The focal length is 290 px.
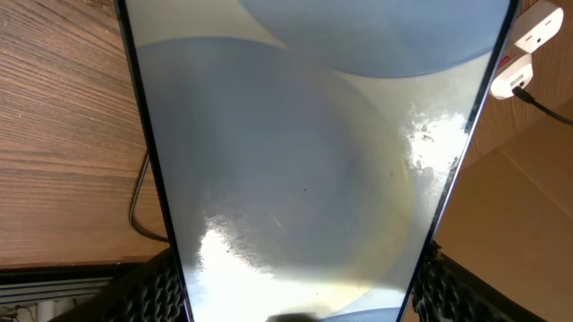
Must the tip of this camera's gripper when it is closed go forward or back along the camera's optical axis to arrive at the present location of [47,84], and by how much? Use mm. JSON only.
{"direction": "forward", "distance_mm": 102}

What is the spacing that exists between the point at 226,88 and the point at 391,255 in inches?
2.74

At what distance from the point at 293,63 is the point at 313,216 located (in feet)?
0.139

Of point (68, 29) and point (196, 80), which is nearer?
point (196, 80)

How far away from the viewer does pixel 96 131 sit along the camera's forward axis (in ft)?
0.789

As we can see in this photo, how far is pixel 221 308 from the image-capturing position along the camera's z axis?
3.88 inches

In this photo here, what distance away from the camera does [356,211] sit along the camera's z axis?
8.2cm

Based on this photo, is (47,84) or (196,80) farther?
(47,84)

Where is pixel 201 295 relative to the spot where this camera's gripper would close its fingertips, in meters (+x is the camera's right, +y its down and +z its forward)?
(-0.027, 0.011, 0.001)

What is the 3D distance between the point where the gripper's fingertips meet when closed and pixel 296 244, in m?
0.012

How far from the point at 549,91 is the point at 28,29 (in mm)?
773

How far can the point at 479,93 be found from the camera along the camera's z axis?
66 millimetres

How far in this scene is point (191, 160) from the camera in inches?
2.84

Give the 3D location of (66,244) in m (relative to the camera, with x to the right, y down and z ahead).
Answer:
(-0.262, 0.099, 0.342)

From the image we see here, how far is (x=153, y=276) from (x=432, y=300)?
84mm

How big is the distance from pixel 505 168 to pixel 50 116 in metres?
0.847

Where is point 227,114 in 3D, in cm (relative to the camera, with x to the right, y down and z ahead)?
(-1.4, -1.1, 6.7)

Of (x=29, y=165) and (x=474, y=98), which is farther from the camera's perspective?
(x=29, y=165)

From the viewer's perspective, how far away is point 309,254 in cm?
9.0

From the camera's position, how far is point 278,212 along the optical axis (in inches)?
3.22

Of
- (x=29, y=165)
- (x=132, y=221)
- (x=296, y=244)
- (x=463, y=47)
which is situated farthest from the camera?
(x=132, y=221)

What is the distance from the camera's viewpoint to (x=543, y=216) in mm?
630

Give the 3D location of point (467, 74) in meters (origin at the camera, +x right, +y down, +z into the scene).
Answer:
(0.040, -0.019, 0.064)

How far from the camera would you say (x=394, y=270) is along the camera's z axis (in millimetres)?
93

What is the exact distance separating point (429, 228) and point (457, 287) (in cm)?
1.7

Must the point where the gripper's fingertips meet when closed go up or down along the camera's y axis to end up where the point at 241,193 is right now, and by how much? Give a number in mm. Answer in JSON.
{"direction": "up", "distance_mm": 25}

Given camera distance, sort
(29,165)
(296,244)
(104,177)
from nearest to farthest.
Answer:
(296,244) → (29,165) → (104,177)
